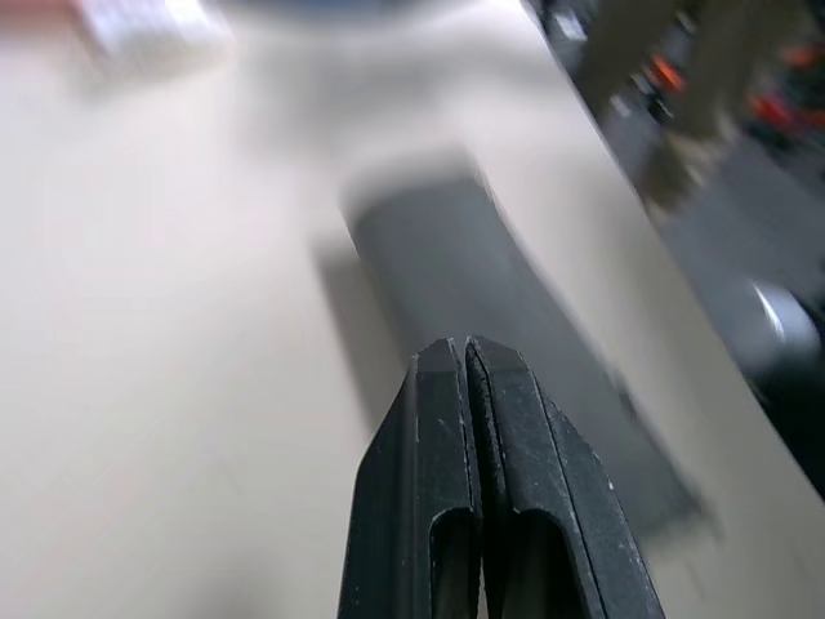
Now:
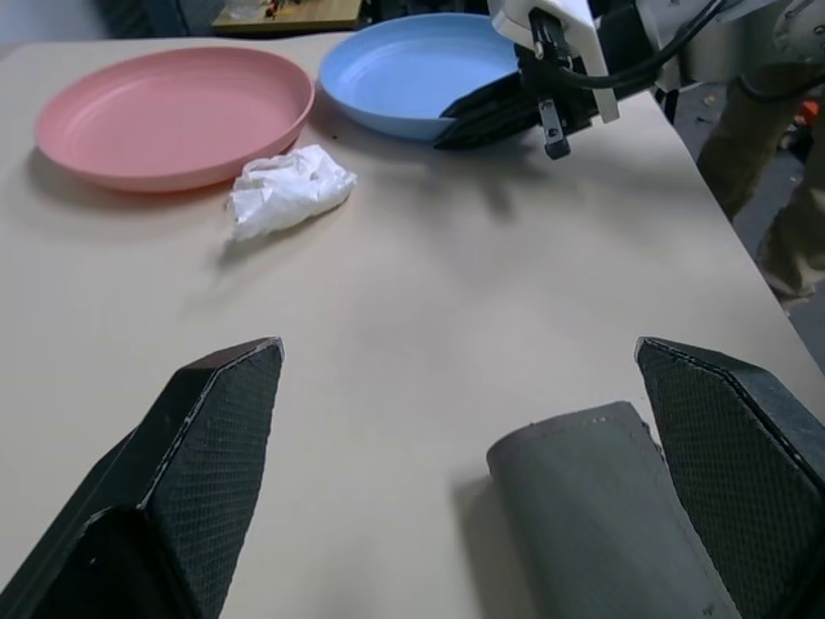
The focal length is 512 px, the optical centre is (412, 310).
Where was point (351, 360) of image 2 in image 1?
[221, 174]
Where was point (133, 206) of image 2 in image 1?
out of view
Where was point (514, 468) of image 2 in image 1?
[374, 224]
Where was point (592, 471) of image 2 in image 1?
[440, 220]
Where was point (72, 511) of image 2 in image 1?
on the gripper
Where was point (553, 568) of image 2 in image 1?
[405, 287]
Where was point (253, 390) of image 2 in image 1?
on the gripper
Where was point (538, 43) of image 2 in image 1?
out of view
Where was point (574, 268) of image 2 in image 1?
[436, 111]
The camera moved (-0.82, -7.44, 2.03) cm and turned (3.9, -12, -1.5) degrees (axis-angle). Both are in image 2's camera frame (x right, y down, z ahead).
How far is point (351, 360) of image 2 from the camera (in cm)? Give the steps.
Same point in image 1: (221, 174)
Lens distortion: small
Without the rotation = (221, 174) rotated by (-3.9, 12, 1.5) degrees = (341, 214)
Disparity in y = 214 - 360 = -146 px
Pixels from centre = 214 - 310 = -96 px
Depth = (focal length · move down - pixels from centre · move ahead) / disparity = (512 · (-7.44) - (-96) · 2.03) / (-146) = (-3809.28 - (-194.88)) / (-146) = -3614.4 / (-146) = 24.8 cm
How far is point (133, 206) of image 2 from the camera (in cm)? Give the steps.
Same point in image 1: out of view, so can't triangulate
Depth by eye ≈ 33.1 cm
